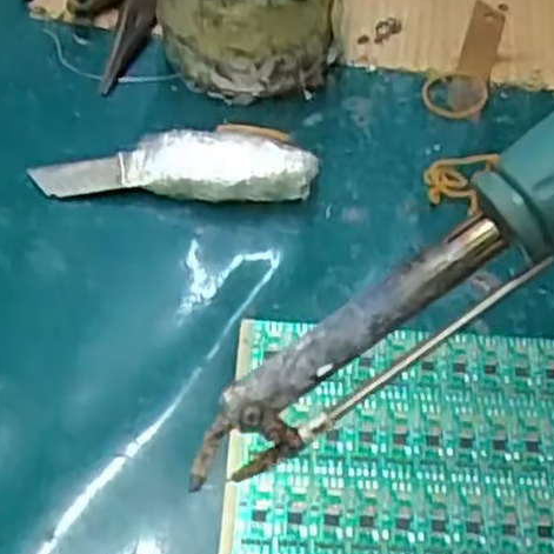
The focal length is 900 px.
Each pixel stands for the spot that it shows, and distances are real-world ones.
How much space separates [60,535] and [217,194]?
6.13 inches

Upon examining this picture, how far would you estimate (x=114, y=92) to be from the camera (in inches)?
17.13

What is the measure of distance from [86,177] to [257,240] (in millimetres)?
78

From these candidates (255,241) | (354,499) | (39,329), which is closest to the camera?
(354,499)

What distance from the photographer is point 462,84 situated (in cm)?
44.6

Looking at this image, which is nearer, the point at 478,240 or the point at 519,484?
the point at 478,240

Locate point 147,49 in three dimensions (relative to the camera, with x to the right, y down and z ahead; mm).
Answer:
(-64, -112, 452)

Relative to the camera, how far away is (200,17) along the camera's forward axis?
1.331 feet

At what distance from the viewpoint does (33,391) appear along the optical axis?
0.331 meters

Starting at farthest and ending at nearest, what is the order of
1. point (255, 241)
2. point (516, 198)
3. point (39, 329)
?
point (255, 241), point (39, 329), point (516, 198)

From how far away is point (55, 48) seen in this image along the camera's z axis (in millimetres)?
454

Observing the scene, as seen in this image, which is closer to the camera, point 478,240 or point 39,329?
point 478,240

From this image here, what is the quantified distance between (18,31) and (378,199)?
20.9 cm

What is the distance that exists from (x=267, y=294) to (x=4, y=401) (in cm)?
10.7

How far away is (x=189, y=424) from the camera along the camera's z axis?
32.2 cm

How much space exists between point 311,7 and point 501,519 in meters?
0.238

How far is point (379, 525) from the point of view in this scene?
0.982 feet

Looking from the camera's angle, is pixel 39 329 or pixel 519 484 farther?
pixel 39 329

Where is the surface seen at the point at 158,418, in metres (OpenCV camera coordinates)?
(-0.042, 0.050, 0.322)

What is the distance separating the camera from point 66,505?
0.987 ft

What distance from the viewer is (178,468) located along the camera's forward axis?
0.311 meters

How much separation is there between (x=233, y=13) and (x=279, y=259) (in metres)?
0.112

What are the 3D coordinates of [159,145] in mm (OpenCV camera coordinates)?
(-50, -56, 390)
